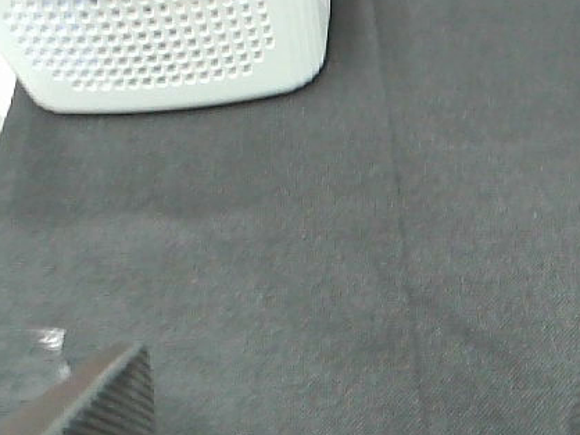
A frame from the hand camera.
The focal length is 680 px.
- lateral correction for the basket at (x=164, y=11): left
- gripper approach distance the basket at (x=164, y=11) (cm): 25.4
